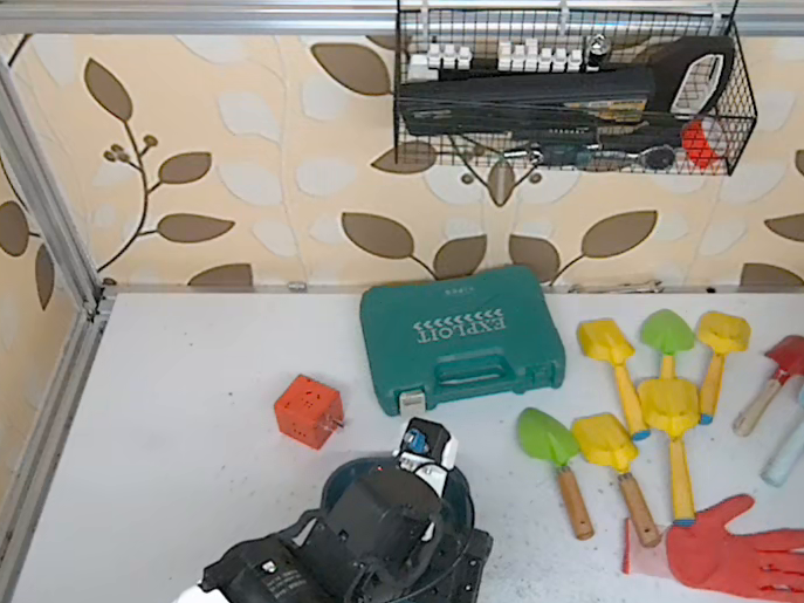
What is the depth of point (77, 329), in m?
1.255
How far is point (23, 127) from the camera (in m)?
1.049
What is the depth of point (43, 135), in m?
1.074
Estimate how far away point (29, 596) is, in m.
0.961
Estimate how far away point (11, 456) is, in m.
1.090
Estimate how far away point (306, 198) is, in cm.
114.3
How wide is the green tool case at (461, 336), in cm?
16.8
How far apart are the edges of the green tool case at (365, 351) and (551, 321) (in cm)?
25.0
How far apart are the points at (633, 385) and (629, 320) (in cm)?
13.8
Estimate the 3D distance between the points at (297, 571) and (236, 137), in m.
0.684
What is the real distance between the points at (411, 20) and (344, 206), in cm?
29.6
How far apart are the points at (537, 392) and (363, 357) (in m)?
0.231
